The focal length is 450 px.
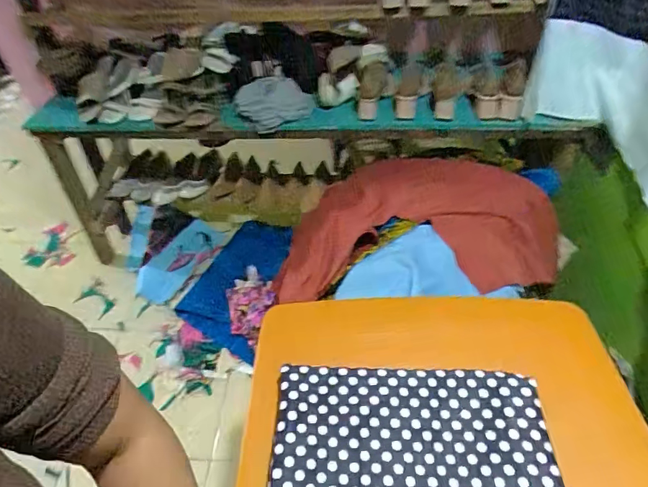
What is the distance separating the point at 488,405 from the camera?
0.54 metres

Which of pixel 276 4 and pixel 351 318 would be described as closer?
pixel 351 318

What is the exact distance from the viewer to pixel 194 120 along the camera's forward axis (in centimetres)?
127.3

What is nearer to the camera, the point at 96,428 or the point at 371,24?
the point at 96,428

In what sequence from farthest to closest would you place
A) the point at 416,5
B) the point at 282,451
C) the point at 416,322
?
the point at 416,5 > the point at 416,322 > the point at 282,451

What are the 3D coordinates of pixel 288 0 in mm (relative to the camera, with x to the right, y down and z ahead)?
(-90, -609, 1133)

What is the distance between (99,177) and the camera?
1.60 metres

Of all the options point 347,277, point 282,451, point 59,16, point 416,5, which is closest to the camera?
point 282,451

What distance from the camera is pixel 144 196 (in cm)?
163.1

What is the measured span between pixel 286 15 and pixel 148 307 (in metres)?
1.04

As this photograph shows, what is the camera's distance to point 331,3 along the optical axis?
1.16 meters

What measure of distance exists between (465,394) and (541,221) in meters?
0.60

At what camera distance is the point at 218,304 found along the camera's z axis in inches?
60.25

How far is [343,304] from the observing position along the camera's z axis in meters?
0.68

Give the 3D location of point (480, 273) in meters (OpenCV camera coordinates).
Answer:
(0.386, 0.073, 1.110)

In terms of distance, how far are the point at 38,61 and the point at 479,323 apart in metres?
1.32

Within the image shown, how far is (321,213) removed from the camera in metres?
1.61

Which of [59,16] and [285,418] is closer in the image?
[285,418]

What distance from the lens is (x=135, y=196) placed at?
5.378 feet

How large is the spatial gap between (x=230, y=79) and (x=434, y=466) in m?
1.20

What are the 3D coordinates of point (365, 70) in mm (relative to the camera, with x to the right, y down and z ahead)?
(118, -492, 1284)

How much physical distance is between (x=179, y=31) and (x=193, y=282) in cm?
82.1

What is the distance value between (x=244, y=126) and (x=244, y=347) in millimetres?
667
